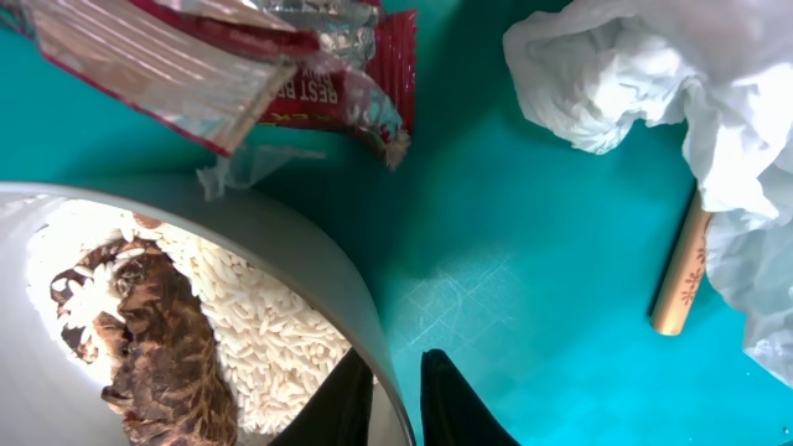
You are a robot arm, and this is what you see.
Left or right: where is the small grey-white bowl at (285, 268) relative to the jaws? -> left
Across and up/down, how far is the crumpled napkin at (657, 74) from where the TCP is pointing, in cm? Positive means right and down. -> (4.9, -6.5)
What distance separates the small grey-white bowl at (285, 268) from the camera, in cm? -> 7.3
What depth does the camera see the crumpled napkin at (657, 74) at, in cm? -> 7.3
How much should the hand move up or down, in its own frame, to line up with the small grey-white bowl at (285, 268), in cm? Count down as positive. -> -3.3
